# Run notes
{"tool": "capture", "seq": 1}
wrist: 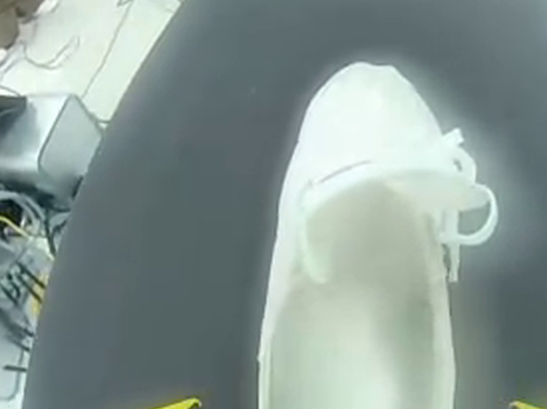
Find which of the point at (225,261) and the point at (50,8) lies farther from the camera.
the point at (50,8)
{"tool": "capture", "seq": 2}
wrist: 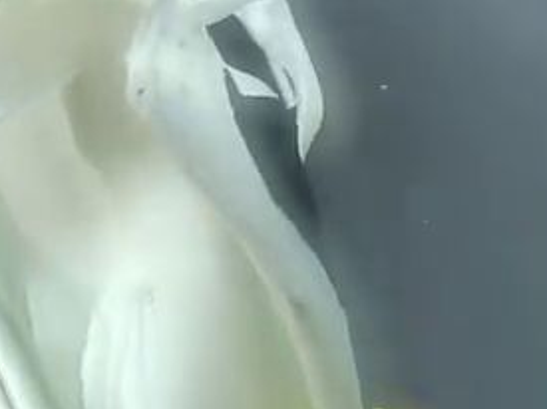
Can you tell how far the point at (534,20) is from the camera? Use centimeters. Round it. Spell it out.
twenty-seven centimetres
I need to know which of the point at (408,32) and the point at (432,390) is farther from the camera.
the point at (408,32)
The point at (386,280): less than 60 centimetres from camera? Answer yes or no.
yes
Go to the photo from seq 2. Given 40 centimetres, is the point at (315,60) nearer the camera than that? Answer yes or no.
yes
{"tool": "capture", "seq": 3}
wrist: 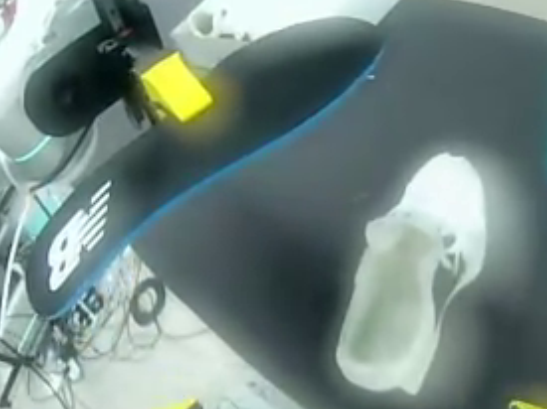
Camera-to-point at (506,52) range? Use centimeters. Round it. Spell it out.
fifty-six centimetres
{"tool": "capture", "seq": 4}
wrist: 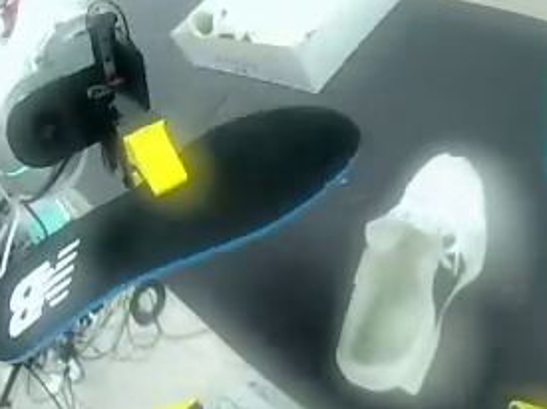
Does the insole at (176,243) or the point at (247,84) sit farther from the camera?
the point at (247,84)
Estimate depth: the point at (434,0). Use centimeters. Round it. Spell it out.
sixty-nine centimetres
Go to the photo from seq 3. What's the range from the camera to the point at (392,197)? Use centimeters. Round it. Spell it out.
fifty-three centimetres
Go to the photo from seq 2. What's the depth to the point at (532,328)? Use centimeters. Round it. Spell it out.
twenty-three centimetres
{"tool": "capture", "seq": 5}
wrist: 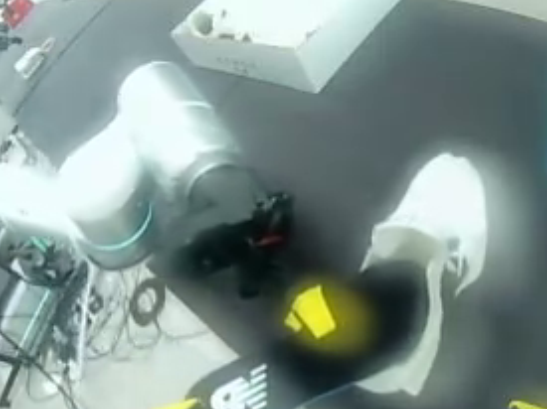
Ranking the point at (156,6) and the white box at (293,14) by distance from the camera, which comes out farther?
the point at (156,6)
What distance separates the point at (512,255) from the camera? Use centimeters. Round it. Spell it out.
forty-two centimetres
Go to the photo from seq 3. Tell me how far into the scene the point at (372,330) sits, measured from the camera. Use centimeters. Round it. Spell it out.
thirty-eight centimetres
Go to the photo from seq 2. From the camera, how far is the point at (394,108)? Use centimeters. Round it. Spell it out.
twenty-seven centimetres
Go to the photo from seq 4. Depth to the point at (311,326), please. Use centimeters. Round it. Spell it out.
fifty centimetres
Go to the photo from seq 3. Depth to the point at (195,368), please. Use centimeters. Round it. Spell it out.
one hundred forty-two centimetres
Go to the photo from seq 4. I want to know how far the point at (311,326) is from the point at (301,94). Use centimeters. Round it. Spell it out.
forty centimetres
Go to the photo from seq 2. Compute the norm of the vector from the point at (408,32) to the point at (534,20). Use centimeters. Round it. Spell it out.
eleven centimetres
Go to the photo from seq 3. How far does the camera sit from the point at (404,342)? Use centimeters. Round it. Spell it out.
thirty-seven centimetres
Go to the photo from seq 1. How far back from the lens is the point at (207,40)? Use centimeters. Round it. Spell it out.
thirty-six centimetres
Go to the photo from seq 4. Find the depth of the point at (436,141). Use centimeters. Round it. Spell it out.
fifty-four centimetres
